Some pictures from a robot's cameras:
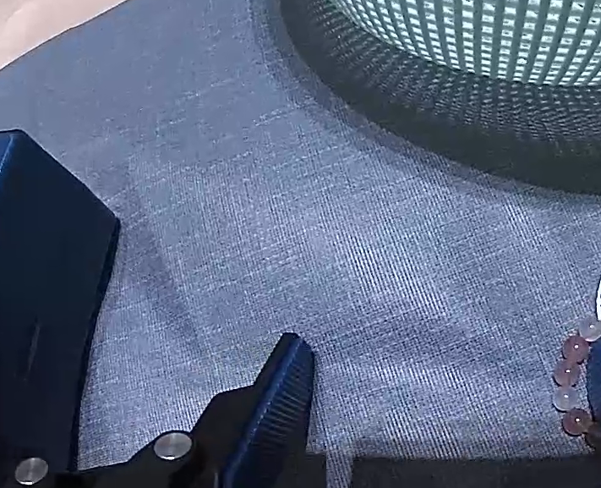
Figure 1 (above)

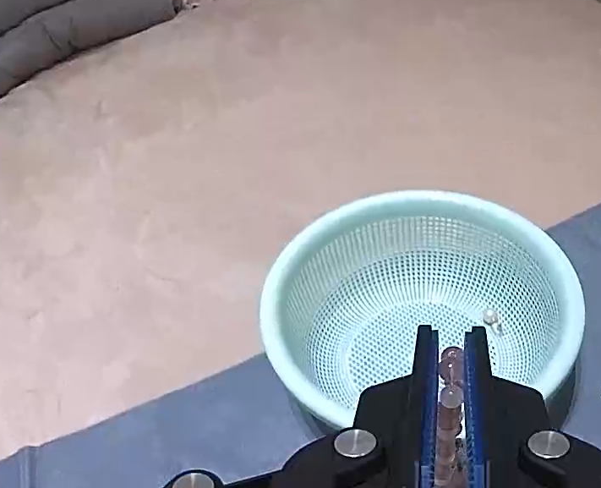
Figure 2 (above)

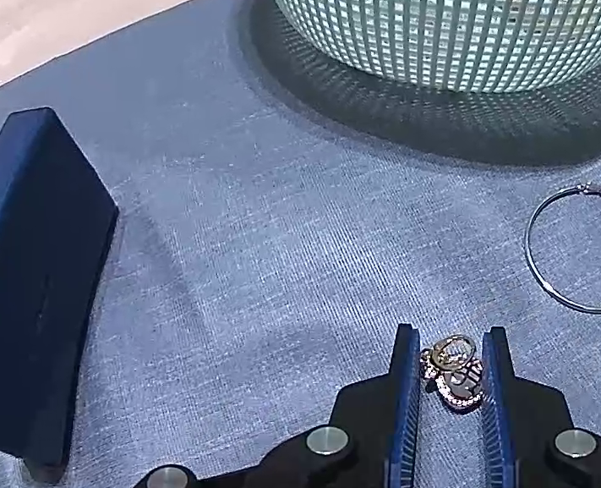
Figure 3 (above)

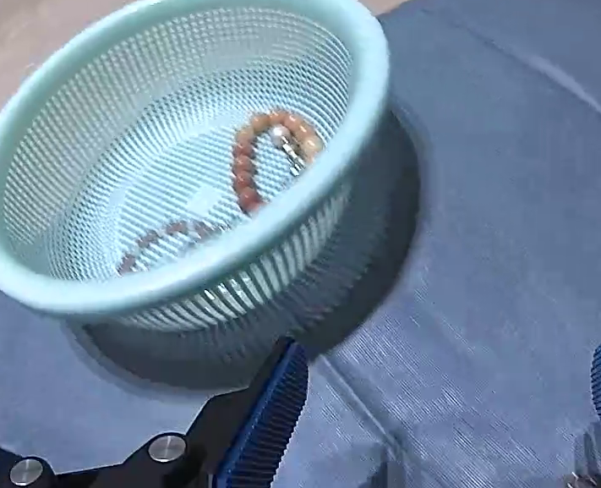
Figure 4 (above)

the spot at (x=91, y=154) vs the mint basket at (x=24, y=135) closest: mint basket at (x=24, y=135)
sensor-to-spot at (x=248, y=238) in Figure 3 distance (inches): 6.3
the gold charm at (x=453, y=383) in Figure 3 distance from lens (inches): 4.8
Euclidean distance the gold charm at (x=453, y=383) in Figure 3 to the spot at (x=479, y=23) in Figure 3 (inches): 3.9
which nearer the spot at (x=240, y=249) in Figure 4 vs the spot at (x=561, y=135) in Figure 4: spot at (x=240, y=249) in Figure 4
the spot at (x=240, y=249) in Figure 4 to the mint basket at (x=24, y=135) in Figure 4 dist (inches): 6.8
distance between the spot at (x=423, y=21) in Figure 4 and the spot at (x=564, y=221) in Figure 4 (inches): 7.0
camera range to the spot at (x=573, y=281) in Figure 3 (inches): 5.2
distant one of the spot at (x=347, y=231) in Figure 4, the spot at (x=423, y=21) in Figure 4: spot at (x=423, y=21) in Figure 4
